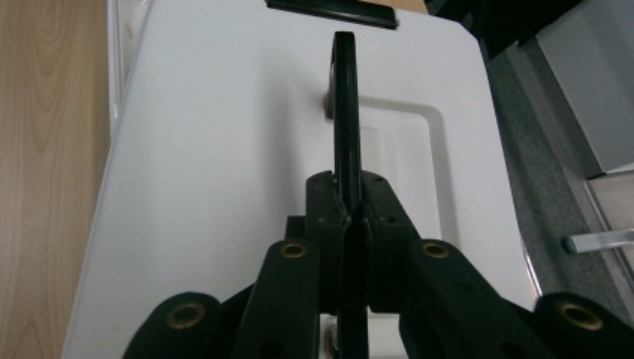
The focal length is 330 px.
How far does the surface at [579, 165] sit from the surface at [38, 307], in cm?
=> Approx. 195.5 centimeters.
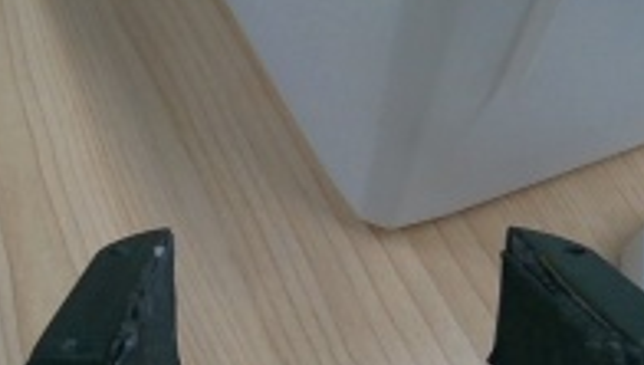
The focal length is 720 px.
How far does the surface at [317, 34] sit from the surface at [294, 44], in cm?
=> Approx. 2.2 centimeters.
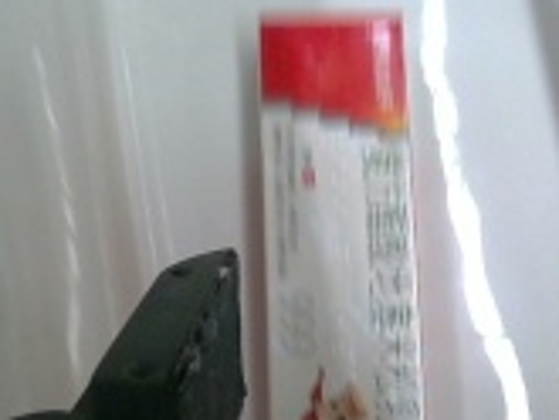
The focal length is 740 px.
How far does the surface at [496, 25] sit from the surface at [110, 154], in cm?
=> Approx. 12.5 centimeters.
